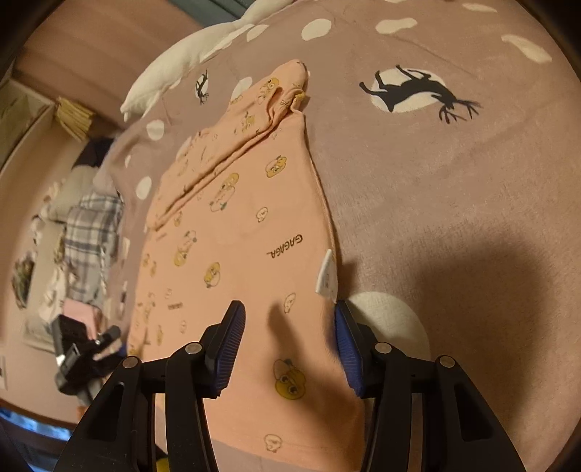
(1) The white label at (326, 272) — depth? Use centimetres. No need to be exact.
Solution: About 10 centimetres from the camera.
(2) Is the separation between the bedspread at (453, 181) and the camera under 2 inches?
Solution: no
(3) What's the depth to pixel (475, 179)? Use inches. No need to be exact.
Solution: Close to 3 inches.
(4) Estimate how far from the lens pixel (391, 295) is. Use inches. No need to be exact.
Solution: Estimated at 4 inches.
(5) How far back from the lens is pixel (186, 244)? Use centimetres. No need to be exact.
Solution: Approximately 24 centimetres.
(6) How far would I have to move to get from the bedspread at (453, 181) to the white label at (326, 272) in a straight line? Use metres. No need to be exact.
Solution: 0.08 metres or so.
